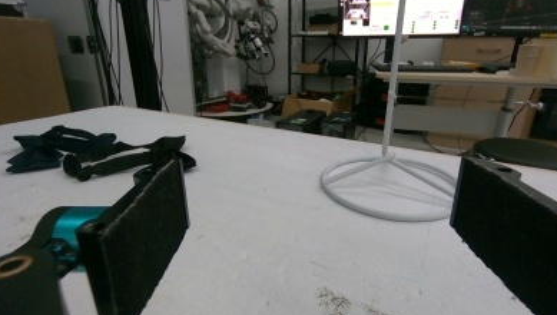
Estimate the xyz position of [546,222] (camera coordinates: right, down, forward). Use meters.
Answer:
(0.056, 0.014, 0.063)

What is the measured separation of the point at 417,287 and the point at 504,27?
1774 millimetres

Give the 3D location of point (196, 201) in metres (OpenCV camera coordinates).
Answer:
(-0.073, 0.039, 0.280)

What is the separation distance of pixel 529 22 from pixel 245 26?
7.730 feet

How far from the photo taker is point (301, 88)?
3400mm

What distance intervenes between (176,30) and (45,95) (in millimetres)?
1013

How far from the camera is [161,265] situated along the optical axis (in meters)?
0.081

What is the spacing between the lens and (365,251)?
0.692 feet

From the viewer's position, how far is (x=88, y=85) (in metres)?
2.107

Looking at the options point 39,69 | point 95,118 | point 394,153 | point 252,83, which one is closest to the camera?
point 394,153

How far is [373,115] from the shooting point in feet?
9.048

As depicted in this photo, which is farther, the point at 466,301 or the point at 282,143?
the point at 282,143

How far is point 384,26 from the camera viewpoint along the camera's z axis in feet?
5.226

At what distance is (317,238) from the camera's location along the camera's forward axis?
8.89 inches

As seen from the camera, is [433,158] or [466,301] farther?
[433,158]

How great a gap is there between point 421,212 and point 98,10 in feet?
4.865

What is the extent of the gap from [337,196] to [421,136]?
2.636 m

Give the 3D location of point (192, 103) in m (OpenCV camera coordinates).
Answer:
(-0.725, -0.455, 2.663)

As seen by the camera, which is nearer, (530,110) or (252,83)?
(530,110)

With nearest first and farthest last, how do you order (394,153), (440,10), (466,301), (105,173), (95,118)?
(466,301), (105,173), (394,153), (95,118), (440,10)

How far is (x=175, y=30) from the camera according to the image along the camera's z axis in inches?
92.24

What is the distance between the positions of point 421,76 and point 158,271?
4.716ft

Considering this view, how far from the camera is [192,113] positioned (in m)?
2.687
